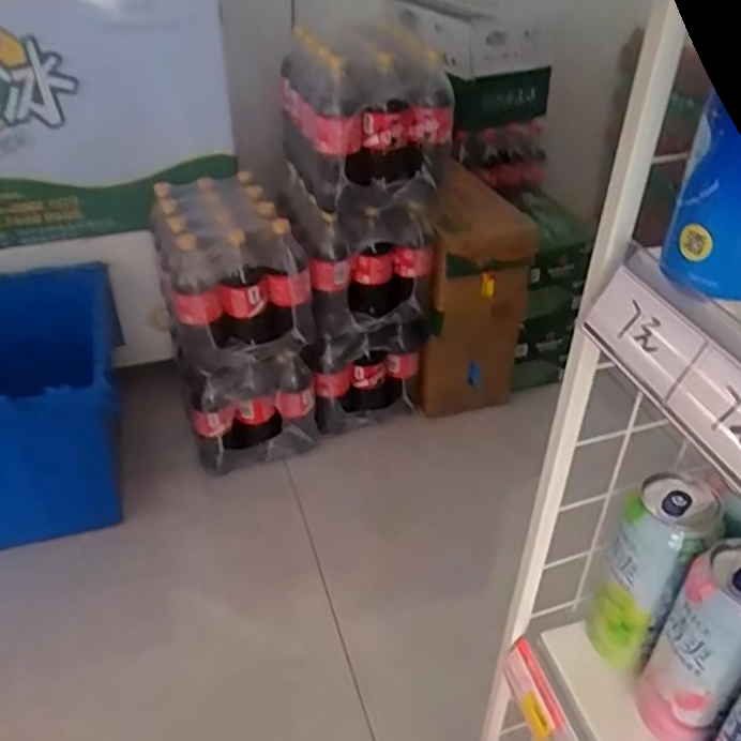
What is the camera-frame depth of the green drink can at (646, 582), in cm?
53.2
